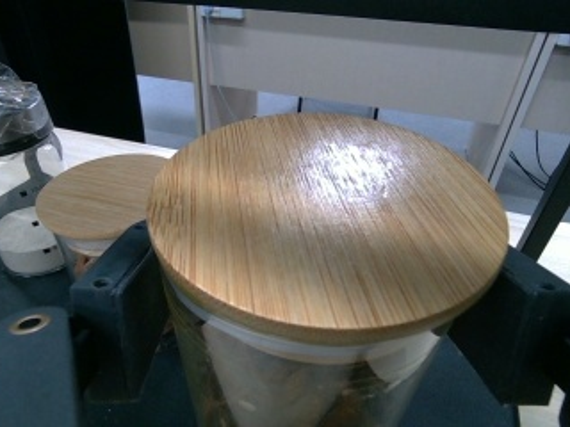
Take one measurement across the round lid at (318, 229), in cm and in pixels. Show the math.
Physical size ~ 5.2 cm
Edges: (148, 229), (504, 229)
Size in the image = 504 - 148 = 356 px
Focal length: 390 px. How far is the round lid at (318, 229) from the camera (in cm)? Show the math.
Distance = focal length * physical size / size in the image = 390 * 5.2 / 356 = 5.7 cm
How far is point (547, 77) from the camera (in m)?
1.215
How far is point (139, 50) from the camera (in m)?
1.679
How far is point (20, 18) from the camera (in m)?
1.133
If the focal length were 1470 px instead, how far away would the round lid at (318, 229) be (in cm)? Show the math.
Distance = focal length * physical size / size in the image = 1470 * 5.2 / 356 = 21.5 cm
